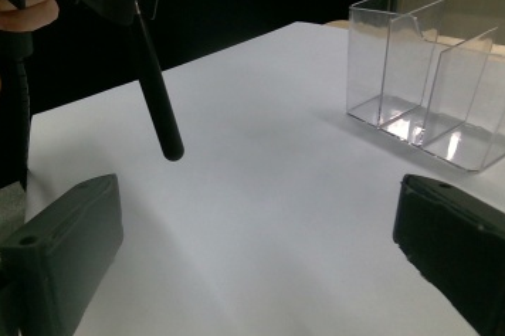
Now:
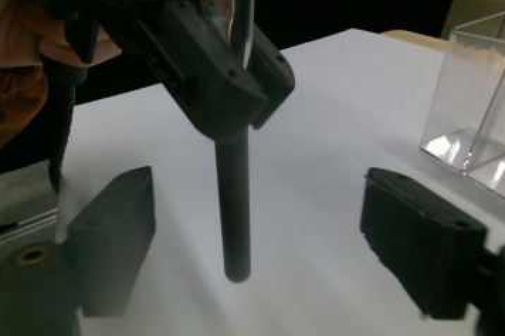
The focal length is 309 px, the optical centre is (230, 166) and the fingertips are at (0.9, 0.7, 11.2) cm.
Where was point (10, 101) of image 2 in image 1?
out of view
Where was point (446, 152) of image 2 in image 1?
[369, 115]
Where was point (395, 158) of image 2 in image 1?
[328, 124]
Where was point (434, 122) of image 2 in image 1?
[354, 90]
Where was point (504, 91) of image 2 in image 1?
[392, 54]
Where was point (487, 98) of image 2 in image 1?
[382, 63]
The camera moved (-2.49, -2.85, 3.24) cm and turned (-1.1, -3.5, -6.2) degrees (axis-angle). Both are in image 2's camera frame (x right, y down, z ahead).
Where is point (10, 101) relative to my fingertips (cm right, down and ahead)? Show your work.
In image 1: out of view, so can't triangulate
Depth by eye: about 21.2 cm
Right of the camera = (x - centre x) * depth / focal length = (10 - 230) * 21.2 / 309 = -15.1 cm
Down from the camera = (y - centre y) * depth / focal length = (101 - 166) * 21.2 / 309 = -4.5 cm
From the fingertips = (right, down, depth) - fingertips = (-15.1, -4.5, 21.2) - (0.9, 0.7, 11.2) = (-16.0, -5.2, 10.0) cm
Between the fingers? no
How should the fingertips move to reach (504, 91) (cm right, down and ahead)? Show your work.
In image 1: (392, 54)
Lens distortion: small
With the camera's turn undone = (392, 54) rotated by (1.1, 3.5, 6.2) degrees = (430, 63)
Disparity in x = 430 - 504 = -74 px
Pixels from centre = 430 - 230 = 200 px
Depth = (focal length * move right - pixels from centre * move ahead) / disparity = (309 * (-2.49) - 200 * 3.24) / (-74) = (-769.41 - 648) / (-74) = -1417.41 / (-74) = 19.2 cm
Right of the camera: about 17.2 cm
Down from the camera: about -4.7 cm
From the fingertips = (right, down, depth) - fingertips = (17.2, -4.7, 19.2) - (0.9, 0.7, 11.2) = (16.3, -5.4, 8.0) cm
Between the fingers? no
